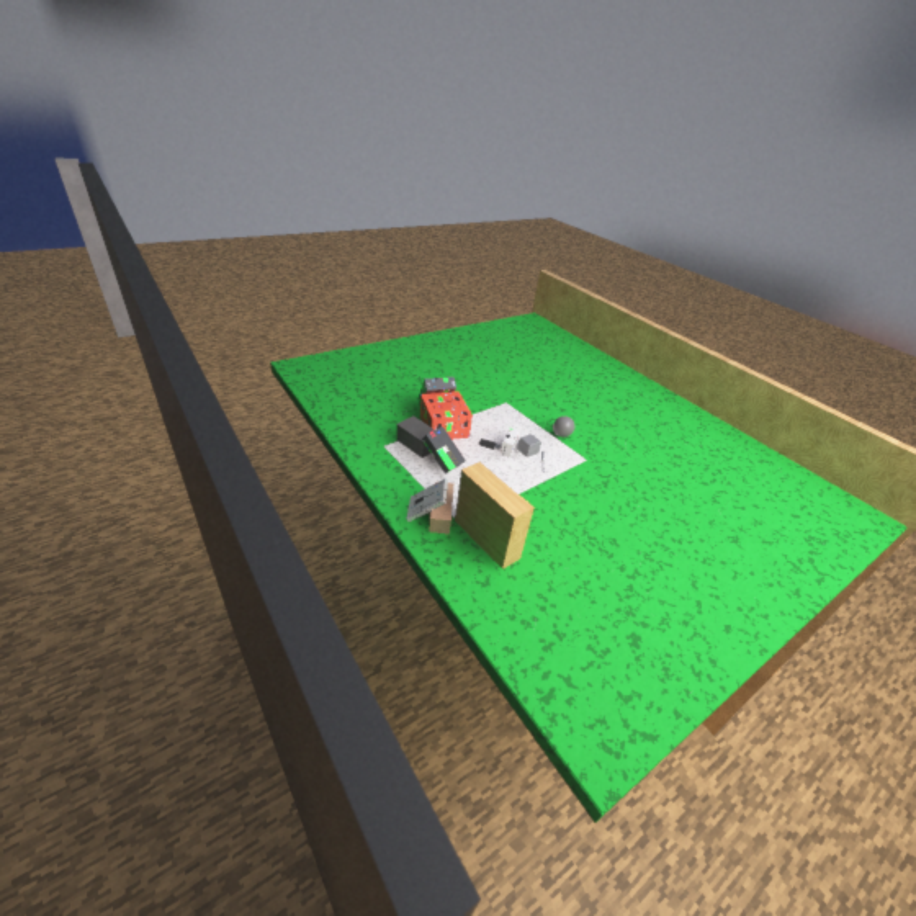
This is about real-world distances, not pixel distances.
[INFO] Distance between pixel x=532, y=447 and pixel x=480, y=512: 25 cm
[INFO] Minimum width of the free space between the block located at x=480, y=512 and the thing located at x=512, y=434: 17 cm
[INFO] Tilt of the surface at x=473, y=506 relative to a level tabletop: 90°
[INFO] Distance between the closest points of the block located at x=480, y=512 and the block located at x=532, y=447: 19 cm
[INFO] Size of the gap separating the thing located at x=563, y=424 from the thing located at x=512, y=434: 8 cm
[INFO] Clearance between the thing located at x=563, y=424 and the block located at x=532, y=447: 6 cm
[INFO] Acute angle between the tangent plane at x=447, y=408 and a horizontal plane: 0°
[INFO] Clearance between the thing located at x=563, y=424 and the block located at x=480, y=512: 28 cm
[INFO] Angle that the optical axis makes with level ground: 38°
